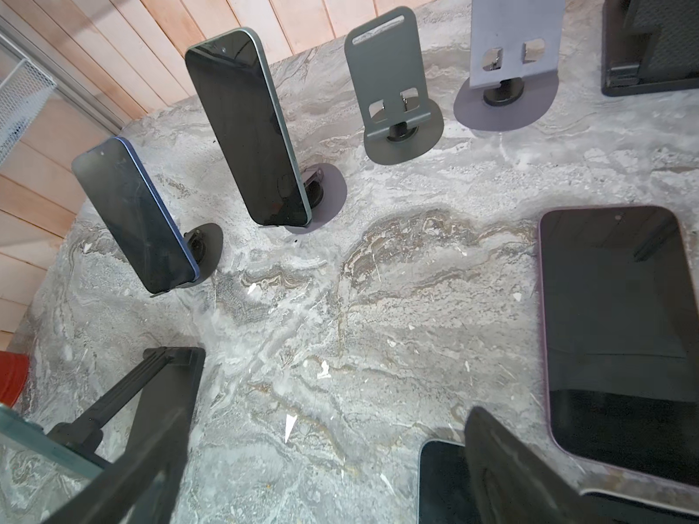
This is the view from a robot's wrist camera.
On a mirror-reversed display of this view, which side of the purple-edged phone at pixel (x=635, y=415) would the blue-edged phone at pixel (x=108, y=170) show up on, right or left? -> right
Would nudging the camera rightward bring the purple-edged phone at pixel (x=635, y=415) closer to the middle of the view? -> yes
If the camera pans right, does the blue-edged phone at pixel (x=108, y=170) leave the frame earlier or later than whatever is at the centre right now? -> earlier
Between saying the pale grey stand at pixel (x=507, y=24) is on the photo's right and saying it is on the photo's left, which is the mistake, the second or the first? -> the second
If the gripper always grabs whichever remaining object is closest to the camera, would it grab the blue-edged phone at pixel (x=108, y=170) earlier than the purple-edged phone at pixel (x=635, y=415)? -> no
